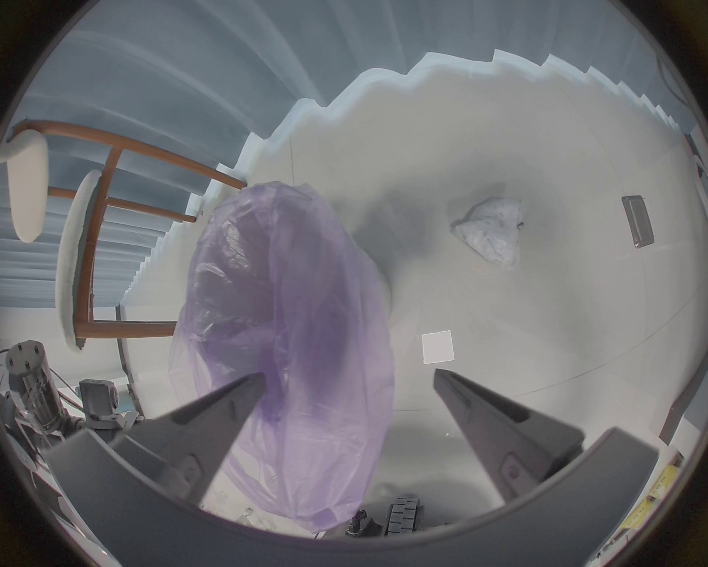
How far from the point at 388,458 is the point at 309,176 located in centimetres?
69.7

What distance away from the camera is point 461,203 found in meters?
0.306

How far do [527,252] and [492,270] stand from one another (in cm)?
7.7

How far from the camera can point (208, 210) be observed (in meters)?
0.593

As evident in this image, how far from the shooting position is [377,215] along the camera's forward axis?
36.4cm

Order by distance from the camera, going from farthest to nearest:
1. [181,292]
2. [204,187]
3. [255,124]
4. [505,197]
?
[181,292]
[204,187]
[255,124]
[505,197]

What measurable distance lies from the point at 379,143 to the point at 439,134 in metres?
0.132

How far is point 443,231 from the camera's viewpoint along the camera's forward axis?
1.045 ft

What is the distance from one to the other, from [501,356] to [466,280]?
6.01 inches

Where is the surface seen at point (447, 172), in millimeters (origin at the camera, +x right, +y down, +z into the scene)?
(182, -214, 313)

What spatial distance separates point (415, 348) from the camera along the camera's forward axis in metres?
0.332

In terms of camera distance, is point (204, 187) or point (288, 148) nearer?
point (288, 148)

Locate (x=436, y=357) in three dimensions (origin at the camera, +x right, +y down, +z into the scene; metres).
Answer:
(0.152, 0.134, 0.317)

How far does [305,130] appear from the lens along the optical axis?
437mm

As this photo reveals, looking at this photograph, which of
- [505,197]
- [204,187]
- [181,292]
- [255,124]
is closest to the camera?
[505,197]

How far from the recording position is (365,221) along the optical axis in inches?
14.67

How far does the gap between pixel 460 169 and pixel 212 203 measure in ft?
2.602

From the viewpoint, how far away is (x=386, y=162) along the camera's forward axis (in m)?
0.357

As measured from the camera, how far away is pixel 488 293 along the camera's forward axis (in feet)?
0.945

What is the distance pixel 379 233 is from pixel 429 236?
9.5 centimetres

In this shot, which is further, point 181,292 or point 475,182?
point 181,292

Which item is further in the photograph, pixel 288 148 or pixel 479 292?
pixel 288 148

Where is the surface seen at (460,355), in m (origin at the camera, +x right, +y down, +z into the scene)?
(0.193, 0.128, 0.301)
